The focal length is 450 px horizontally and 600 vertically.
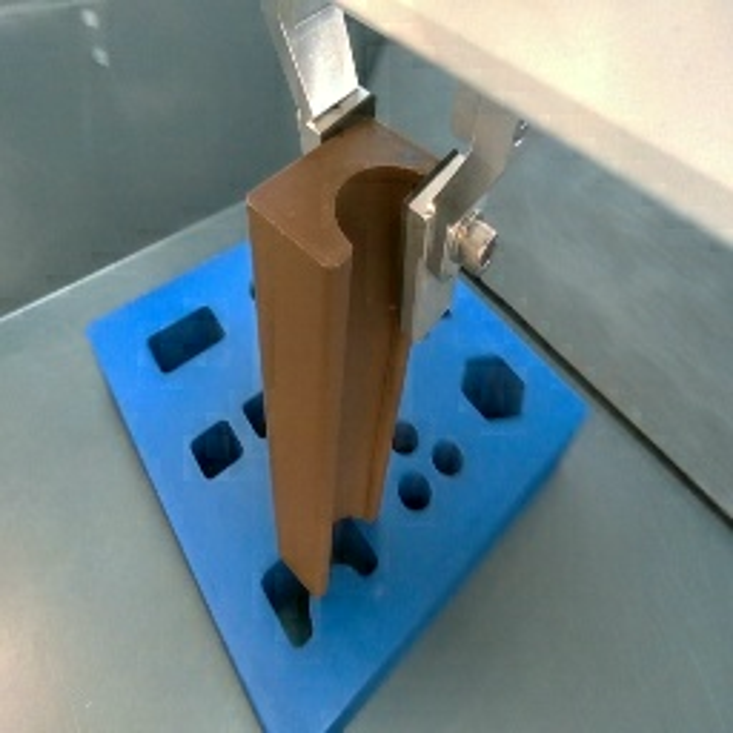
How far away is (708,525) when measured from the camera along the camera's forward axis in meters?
0.303

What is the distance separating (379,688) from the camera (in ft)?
0.775

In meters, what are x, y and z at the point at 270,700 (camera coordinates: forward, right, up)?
(0.186, -0.037, -0.105)

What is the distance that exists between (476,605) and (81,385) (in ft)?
0.954

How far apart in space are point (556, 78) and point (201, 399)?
0.762ft

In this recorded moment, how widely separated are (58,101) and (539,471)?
38.1cm

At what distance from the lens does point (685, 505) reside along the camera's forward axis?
309 mm

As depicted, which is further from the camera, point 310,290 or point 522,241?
point 522,241

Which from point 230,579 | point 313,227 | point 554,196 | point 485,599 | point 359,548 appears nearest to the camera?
point 313,227

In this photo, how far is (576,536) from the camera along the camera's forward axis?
291mm

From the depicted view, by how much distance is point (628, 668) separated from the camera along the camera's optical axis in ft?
0.826

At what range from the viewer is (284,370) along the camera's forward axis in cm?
13.1

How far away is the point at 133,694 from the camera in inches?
8.88

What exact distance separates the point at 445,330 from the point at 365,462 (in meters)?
0.137

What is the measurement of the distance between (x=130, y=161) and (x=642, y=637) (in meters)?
0.448

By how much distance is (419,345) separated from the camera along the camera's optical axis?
297mm

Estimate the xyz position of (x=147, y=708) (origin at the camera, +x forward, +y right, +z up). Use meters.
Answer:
(0.223, -0.106, -0.130)

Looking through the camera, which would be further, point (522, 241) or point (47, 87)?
point (522, 241)

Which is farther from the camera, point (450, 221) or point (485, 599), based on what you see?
point (485, 599)

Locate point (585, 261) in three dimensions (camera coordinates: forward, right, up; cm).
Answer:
(35.7, 18.3, 6.3)

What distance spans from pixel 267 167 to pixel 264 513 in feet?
1.008

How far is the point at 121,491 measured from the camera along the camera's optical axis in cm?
28.0

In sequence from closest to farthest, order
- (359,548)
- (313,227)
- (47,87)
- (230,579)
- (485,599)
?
(313,227)
(230,579)
(359,548)
(485,599)
(47,87)
